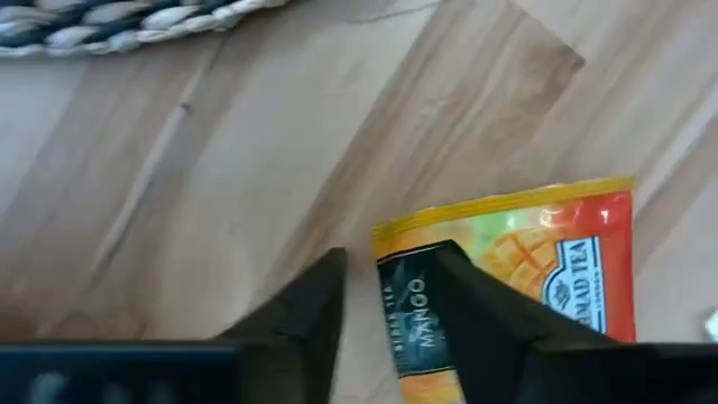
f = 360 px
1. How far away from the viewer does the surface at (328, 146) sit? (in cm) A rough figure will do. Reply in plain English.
9 cm, roughly.
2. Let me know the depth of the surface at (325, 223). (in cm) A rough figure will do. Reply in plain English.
Roughly 9 cm.
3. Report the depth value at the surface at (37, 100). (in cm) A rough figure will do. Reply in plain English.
Roughly 8 cm from the viewpoint.
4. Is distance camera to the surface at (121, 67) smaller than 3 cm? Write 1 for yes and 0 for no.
0
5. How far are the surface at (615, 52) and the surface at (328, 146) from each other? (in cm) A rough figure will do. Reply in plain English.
Around 7 cm.
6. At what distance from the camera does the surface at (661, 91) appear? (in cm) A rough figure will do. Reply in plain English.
Its depth is about 9 cm.
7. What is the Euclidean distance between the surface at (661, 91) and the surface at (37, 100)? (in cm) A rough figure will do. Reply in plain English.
I get 15 cm.
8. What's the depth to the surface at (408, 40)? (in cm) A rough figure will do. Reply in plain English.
The camera is 8 cm from the surface at (408, 40).
